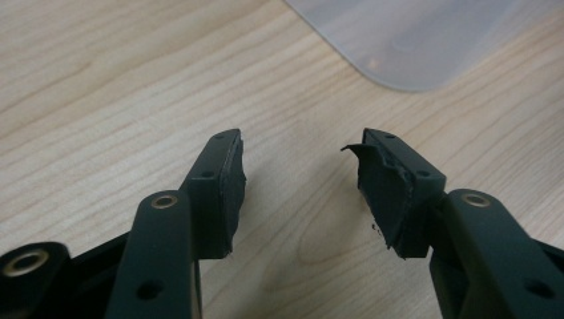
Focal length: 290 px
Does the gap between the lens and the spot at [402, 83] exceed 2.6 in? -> Yes.
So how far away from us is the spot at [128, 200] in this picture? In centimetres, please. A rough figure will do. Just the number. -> 11
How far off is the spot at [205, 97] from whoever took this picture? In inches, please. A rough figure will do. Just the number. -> 5
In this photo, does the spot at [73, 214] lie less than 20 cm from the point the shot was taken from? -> Yes.
